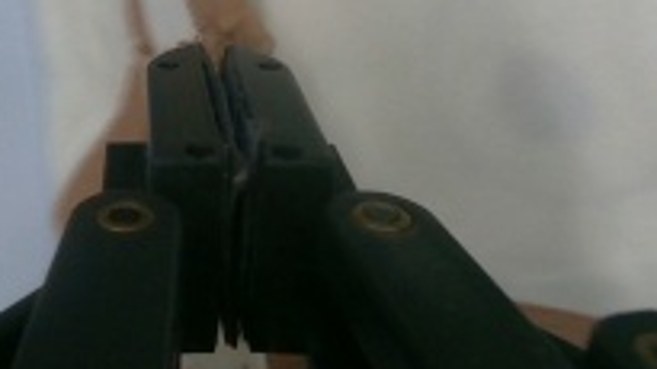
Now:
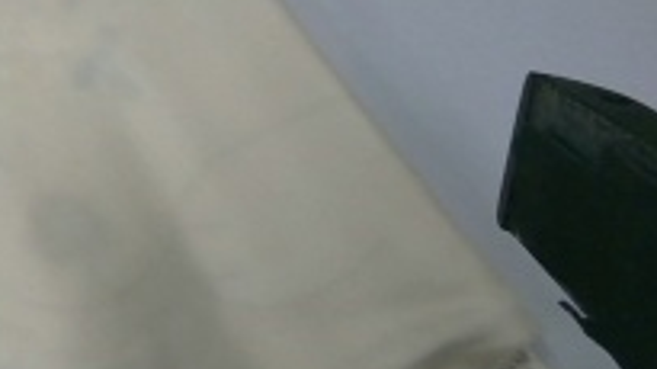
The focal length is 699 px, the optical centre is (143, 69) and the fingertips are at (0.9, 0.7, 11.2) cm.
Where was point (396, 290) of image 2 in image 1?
out of view
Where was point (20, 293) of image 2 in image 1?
[483, 164]
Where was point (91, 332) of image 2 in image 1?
[568, 231]
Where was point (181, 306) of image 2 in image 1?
out of view
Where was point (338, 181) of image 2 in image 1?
out of view
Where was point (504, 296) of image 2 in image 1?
out of view
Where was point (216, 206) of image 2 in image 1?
out of view
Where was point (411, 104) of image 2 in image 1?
out of view
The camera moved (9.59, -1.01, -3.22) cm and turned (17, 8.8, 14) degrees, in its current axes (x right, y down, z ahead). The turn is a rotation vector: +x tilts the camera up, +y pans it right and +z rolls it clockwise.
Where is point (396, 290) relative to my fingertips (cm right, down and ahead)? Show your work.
Match in image 1: out of view, so can't triangulate
Estimated depth ≈ 18.7 cm
Right of the camera = (x − centre x) × depth / focal length = (396 − 143) × 18.7 / 699 = 6.8 cm
Down from the camera = (y − centre y) × depth / focal length = (290 − 69) × 18.7 / 699 = 5.9 cm
Offset = (right, down, depth) − fingertips = (6.8, 5.9, 18.7) − (0.9, 0.7, 11.2) = (5.9, 5.2, 7.5) cm
Is that point where the fingertips would close? no
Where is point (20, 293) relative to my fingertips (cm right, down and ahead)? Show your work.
Match in image 1: (483, 164)
Lens distortion: small
With the camera's turn undone = (483, 164) rotated by (-17, -8.8, -14) degrees = (415, 299)
Shift in x = 415 − 20 = 395 px
Pixels from centre = 415 − 143 = 272 px
Depth = (focal length × move right − pixels from centre × move ahead) / shift = (699 × 9.59 − 272 × (-3.22)) / 395 = (6703.41 − (-875.84)) / 395 = 7579.25 / 395 = 19.2 cm
Right of the camera = (x − centre x) × depth / focal length = (20 − 143) × 19.2 / 699 = -3.4 cm
Down from the camera = (y − centre y) × depth / focal length = (293 − 69) × 19.2 / 699 = 6.2 cm
Offset = (right, down, depth) − fingertips = (-3.4, 6.2, 19.2) − (0.9, 0.7, 11.2) = (-4.3, 5.5, 8.0) cm
Is that point where the fingertips would close? no
